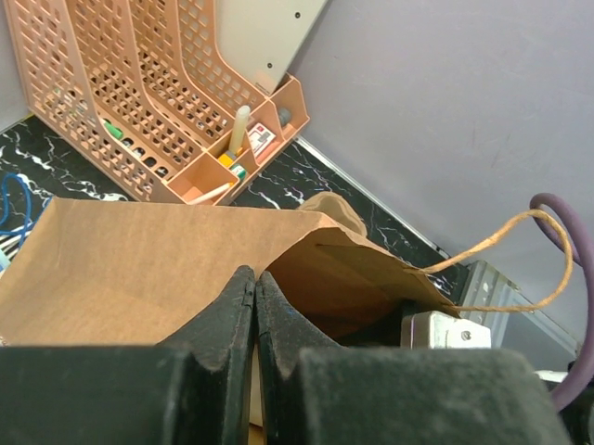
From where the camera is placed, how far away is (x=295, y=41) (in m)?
0.609

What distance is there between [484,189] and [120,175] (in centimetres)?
57.5

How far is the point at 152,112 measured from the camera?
0.552m

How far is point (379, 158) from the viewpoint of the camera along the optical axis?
2.441ft

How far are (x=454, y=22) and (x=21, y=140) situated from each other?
0.615 meters

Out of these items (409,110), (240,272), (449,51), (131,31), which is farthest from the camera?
(409,110)

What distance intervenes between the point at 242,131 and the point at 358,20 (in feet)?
0.778

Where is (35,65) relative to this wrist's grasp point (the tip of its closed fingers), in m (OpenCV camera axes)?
(-0.317, -0.220, 0.332)

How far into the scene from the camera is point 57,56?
0.453 metres

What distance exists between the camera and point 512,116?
59.2 centimetres

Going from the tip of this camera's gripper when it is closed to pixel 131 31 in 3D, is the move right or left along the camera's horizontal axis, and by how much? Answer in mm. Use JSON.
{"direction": "left", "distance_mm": 186}

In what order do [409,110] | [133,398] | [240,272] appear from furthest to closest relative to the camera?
1. [409,110]
2. [240,272]
3. [133,398]

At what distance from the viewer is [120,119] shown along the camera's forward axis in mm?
603

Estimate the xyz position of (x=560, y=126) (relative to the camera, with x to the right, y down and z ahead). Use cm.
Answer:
(35.4, -13.0, 57.3)

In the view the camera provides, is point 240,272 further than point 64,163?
No

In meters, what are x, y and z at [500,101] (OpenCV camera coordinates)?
(0.283, -0.169, 0.587)

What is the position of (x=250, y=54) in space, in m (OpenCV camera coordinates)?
(-0.076, -0.270, 0.641)

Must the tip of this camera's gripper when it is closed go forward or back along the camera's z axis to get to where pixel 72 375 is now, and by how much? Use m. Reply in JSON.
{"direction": "back", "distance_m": 0.118}

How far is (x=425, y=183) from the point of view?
0.732 metres

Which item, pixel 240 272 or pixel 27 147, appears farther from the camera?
pixel 27 147

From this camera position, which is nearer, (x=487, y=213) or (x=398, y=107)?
(x=398, y=107)

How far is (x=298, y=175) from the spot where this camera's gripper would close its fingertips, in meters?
0.577

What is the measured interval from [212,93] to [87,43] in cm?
21.5

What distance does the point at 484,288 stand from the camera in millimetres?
770

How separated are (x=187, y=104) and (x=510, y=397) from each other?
0.704 m

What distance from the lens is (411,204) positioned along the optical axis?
2.549 feet

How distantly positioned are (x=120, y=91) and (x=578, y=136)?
666 mm
